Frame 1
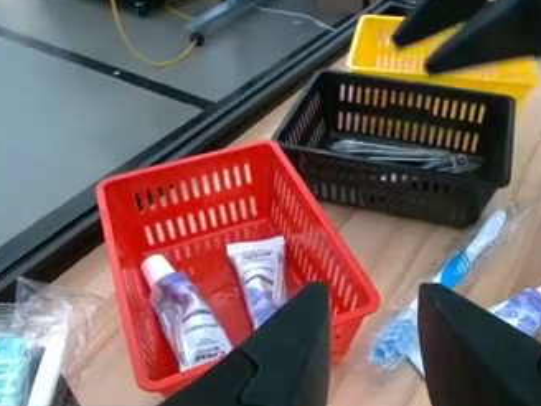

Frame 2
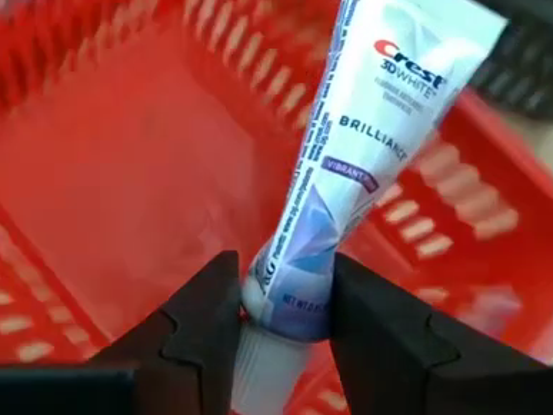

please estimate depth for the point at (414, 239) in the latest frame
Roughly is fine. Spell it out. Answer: fourteen centimetres
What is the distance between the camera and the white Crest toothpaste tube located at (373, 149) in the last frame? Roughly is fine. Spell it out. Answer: nine centimetres
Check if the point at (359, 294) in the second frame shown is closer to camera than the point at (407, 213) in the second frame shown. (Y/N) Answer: Y
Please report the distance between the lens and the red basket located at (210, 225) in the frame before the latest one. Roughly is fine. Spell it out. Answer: thirty-six centimetres
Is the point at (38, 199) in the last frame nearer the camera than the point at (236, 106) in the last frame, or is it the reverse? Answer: the point at (38, 199) in the last frame
